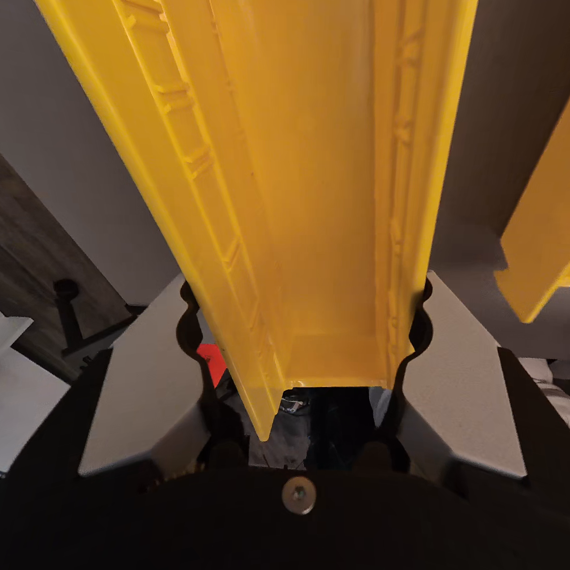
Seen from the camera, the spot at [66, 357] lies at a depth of 128 cm.
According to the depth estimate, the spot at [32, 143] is 29 cm from the camera.
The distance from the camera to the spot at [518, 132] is 21 cm.
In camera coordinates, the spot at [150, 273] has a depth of 40 cm.
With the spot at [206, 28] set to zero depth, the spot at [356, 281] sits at 10 cm.
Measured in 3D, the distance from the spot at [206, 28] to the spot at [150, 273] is 32 cm.
